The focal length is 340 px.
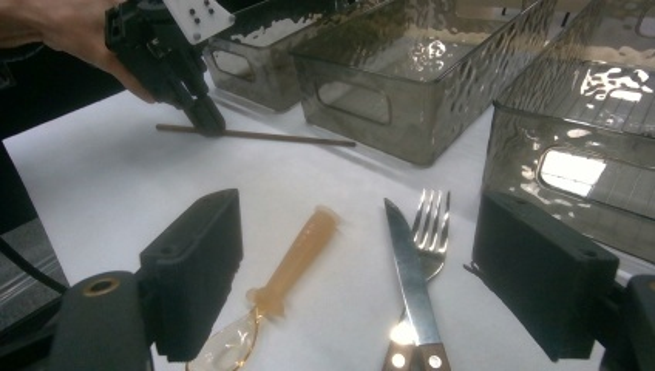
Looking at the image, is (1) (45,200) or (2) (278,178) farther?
(1) (45,200)

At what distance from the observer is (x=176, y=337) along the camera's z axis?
0.067 m

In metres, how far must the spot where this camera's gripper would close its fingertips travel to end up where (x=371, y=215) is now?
0.141

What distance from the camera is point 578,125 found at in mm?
171

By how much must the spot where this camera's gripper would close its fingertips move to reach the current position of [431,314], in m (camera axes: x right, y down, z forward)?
(0.047, 0.063, 0.067)

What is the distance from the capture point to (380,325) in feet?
0.619

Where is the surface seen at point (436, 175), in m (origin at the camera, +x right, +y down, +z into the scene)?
(0.088, -0.008, 0.271)

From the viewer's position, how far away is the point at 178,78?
0.323 metres

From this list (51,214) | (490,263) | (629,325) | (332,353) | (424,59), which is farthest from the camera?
(424,59)

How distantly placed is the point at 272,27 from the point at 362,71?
0.304 metres

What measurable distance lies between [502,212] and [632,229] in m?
0.155

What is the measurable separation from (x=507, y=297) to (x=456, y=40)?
0.449 m

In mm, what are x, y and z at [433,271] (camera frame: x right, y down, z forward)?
(65, 52, 205)

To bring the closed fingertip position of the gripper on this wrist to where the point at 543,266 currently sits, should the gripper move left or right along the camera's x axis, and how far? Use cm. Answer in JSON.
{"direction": "right", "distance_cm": 4.0}

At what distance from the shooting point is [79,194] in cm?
32.8

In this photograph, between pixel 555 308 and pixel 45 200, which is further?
pixel 45 200

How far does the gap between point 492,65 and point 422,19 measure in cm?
20.3

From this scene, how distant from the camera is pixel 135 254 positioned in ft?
0.846

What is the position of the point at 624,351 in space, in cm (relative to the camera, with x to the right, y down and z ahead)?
(5.5, 3.0, 6.1)

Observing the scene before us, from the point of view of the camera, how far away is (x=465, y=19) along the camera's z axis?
1.432 feet

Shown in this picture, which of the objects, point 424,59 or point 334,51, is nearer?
point 334,51

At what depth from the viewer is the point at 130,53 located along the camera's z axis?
0.281 metres

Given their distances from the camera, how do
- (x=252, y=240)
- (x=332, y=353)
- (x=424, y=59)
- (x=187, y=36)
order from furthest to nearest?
1. (x=424, y=59)
2. (x=187, y=36)
3. (x=252, y=240)
4. (x=332, y=353)

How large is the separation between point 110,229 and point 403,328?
0.251 metres

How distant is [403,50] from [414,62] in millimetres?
36

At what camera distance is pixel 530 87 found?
0.242 meters

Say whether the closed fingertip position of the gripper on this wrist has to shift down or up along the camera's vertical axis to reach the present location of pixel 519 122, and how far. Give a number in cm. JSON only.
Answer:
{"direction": "up", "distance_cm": 4.2}
